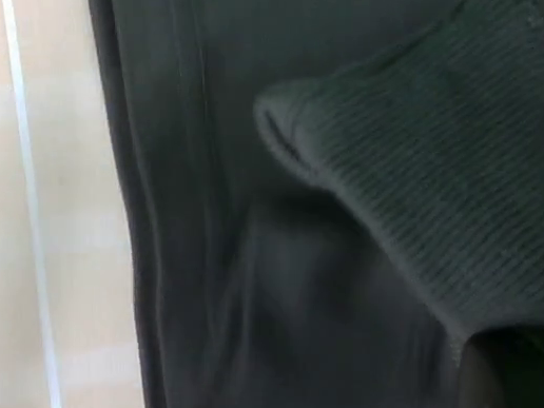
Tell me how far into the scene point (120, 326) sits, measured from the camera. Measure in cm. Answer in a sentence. Looking through the camera, point (120, 326) is about 25.5 centimeters away.
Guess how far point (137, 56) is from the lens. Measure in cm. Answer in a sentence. Point (137, 56) lies at roughly 24.3 centimeters from the camera.
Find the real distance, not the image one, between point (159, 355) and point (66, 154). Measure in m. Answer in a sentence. The distance of point (159, 355) from point (66, 154) is about 0.059 meters.
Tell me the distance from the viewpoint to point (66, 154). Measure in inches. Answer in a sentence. Point (66, 154) sits 9.7 inches from the camera.
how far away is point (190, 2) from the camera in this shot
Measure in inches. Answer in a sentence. Relative to the camera, point (190, 2) sits at a depth of 9.7 inches.
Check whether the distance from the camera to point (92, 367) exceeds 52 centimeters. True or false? False.
